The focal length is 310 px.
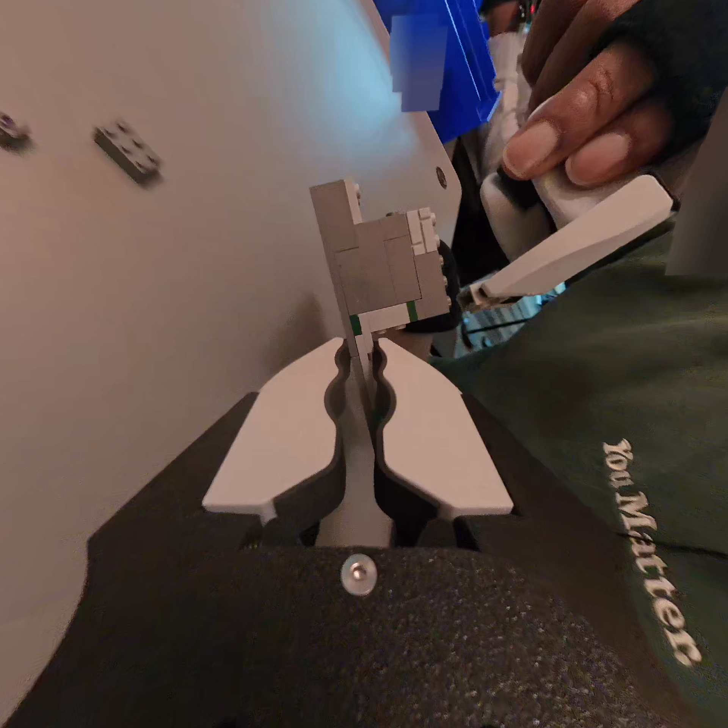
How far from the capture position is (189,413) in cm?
16.6

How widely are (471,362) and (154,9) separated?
0.369 m

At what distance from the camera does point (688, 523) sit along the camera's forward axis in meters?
0.175

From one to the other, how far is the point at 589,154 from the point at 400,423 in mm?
107

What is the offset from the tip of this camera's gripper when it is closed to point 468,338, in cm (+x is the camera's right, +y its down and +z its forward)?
(82.2, -19.0, 226.3)

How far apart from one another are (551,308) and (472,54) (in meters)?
0.637

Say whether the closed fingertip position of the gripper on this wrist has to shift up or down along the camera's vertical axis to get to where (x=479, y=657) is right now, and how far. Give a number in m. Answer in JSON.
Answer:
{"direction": "down", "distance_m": 0.049}

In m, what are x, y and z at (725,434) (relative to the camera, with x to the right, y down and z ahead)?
(0.217, 0.042, 0.183)

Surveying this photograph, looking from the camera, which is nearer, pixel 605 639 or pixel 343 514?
pixel 605 639

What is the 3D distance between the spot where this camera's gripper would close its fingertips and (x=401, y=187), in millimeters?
334

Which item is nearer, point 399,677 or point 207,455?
point 399,677

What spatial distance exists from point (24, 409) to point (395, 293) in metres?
0.154

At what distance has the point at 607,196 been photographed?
104 mm

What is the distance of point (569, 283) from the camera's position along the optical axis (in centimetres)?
32.6

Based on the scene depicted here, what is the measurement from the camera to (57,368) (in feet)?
0.428

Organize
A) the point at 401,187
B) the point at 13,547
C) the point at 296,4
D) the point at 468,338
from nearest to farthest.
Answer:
the point at 13,547 < the point at 296,4 < the point at 401,187 < the point at 468,338

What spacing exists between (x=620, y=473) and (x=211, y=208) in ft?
1.043

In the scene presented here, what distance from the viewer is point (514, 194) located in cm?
14.1

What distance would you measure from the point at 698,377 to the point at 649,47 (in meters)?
0.214

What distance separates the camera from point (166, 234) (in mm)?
171

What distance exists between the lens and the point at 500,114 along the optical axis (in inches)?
30.54

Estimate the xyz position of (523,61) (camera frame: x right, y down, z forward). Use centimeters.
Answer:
(7.0, -13.3, 13.4)

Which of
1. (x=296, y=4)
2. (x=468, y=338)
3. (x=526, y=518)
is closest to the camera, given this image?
(x=526, y=518)

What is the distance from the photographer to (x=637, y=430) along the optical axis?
210 mm

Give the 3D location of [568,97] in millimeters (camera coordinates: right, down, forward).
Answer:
(65, -84, 96)

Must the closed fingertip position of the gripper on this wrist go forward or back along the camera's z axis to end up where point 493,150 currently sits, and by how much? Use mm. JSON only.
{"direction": "forward", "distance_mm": 633}

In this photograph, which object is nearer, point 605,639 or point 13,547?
point 605,639
